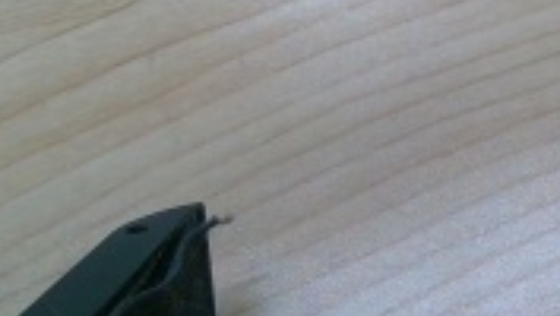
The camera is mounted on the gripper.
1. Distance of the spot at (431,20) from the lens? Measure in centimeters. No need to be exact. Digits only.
14
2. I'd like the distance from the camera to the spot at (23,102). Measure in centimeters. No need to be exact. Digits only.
14
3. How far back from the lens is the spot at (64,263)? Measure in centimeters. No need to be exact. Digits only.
12
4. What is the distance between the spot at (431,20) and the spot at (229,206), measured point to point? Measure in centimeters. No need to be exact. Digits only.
5
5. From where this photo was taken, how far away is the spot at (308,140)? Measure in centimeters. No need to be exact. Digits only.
13
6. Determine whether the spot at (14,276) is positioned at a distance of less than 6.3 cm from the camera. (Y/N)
N
